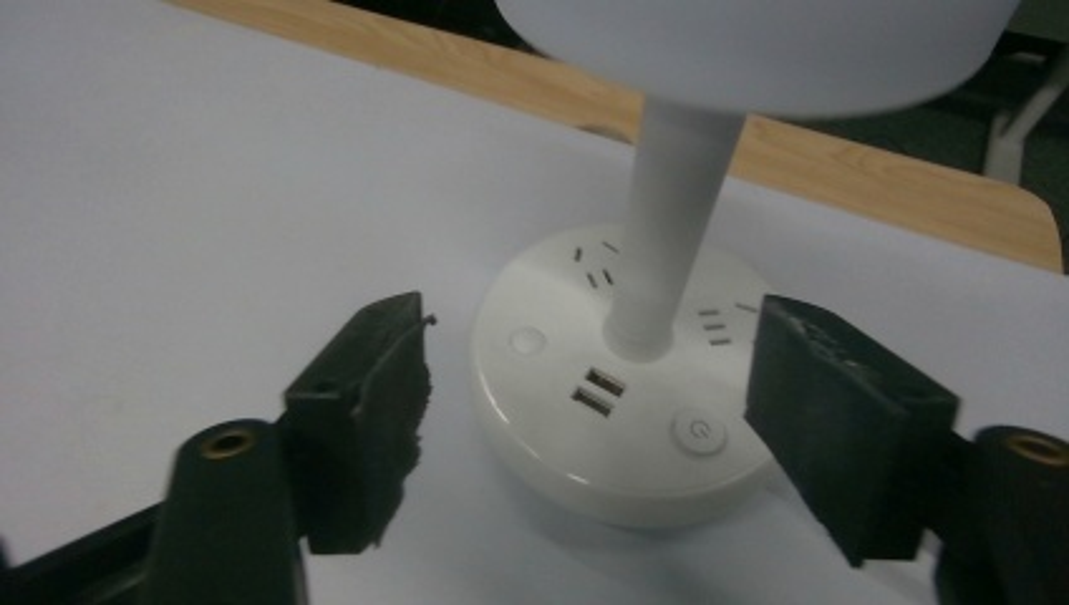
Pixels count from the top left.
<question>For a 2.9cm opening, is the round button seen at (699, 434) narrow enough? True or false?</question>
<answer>True</answer>
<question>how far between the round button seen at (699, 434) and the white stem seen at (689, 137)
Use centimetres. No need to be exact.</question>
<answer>9</answer>
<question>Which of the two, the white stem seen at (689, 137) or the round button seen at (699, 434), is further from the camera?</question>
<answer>round button</answer>
